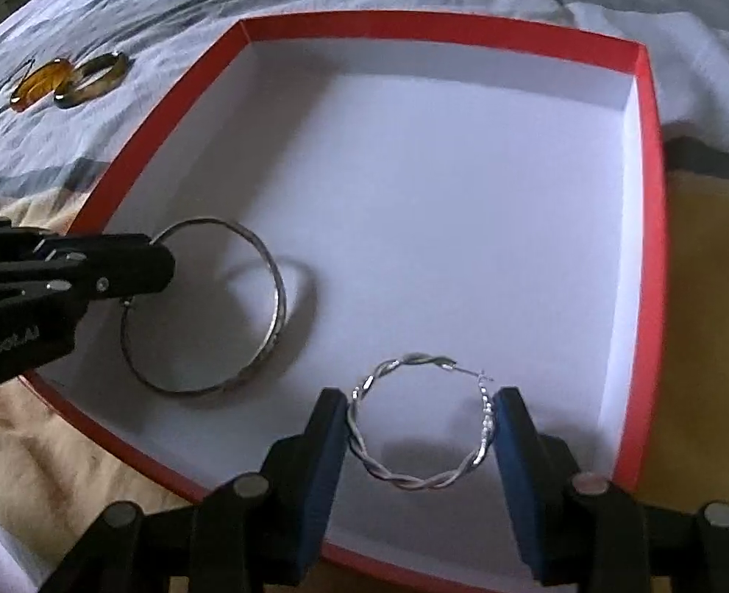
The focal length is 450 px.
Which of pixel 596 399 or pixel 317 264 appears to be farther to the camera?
pixel 317 264

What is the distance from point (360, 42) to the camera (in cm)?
20.1

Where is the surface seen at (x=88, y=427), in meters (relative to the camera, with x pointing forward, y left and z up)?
(0.118, 0.087, -0.041)

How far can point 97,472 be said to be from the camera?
13.2 cm

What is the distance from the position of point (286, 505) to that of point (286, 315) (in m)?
0.089

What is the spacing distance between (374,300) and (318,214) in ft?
0.156

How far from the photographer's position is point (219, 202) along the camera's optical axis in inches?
7.61

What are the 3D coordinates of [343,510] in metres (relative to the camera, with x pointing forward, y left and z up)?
(0.121, 0.007, -0.062)

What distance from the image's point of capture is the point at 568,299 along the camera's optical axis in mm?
142

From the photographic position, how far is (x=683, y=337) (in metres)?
0.118

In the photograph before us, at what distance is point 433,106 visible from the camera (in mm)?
200

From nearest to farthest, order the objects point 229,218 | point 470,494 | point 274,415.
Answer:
point 470,494
point 274,415
point 229,218

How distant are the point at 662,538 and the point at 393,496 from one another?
0.079 meters

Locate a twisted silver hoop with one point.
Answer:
(420, 479)

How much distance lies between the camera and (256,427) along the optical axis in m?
0.138

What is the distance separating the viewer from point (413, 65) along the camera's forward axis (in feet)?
0.664

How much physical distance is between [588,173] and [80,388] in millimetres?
228

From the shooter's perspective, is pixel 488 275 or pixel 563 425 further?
pixel 488 275
